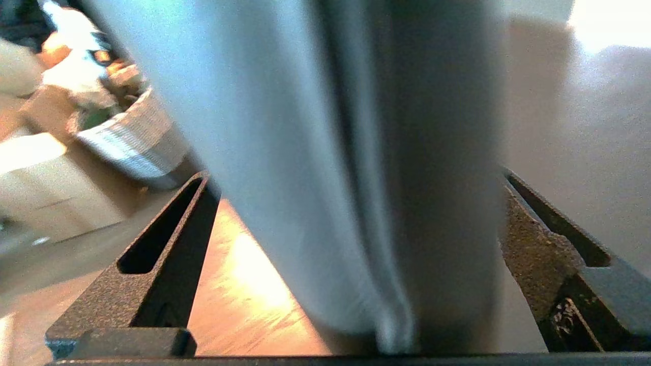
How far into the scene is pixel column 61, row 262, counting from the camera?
Relative to the camera, pixel column 61, row 262 sits at a depth of 1066 mm.
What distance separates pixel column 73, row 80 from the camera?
Pixel column 73, row 80 is at a depth of 1019 mm.
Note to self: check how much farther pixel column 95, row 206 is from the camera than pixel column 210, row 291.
Relative to the camera, pixel column 95, row 206 is deeper than pixel column 210, row 291 by 183 mm.
